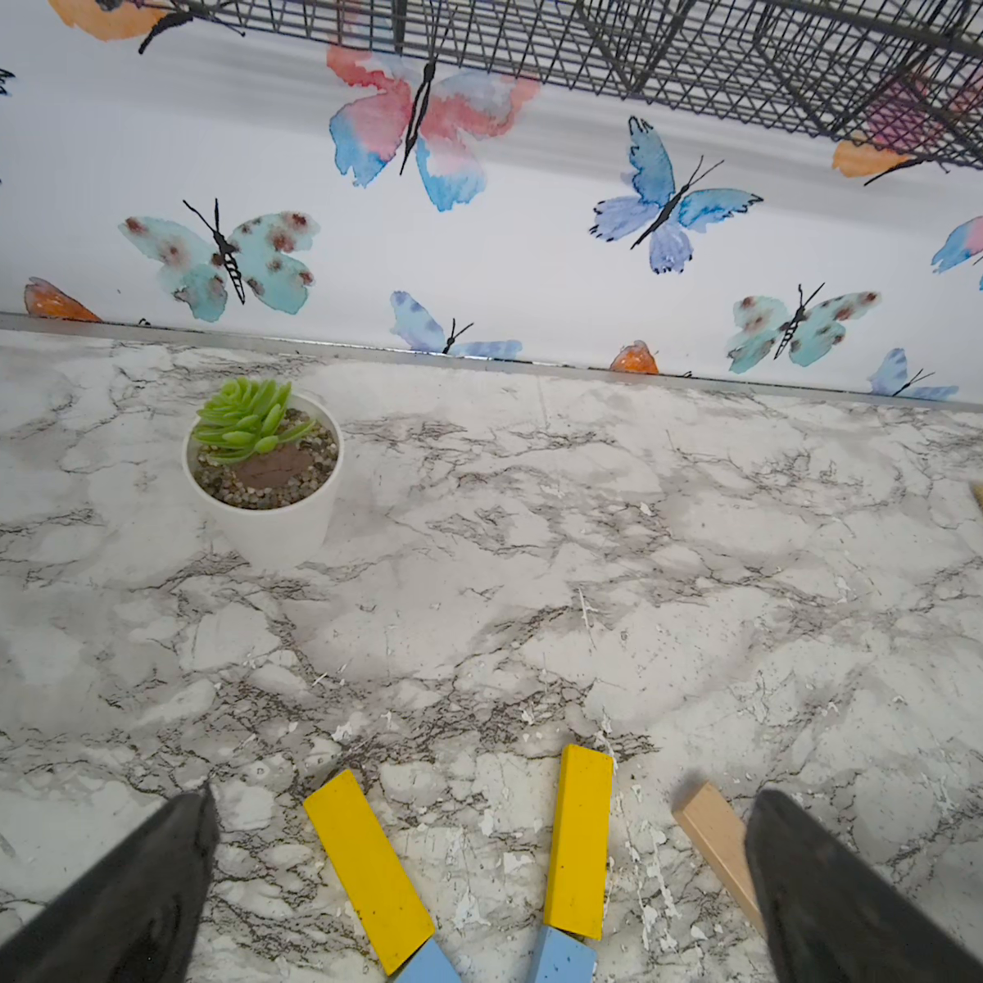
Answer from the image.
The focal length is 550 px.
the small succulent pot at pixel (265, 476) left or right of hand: left
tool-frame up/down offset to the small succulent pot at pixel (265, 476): 4.6 cm down
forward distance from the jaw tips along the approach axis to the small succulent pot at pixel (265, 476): 23.4 cm
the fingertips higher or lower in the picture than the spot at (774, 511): lower
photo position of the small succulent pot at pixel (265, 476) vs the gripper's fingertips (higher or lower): higher
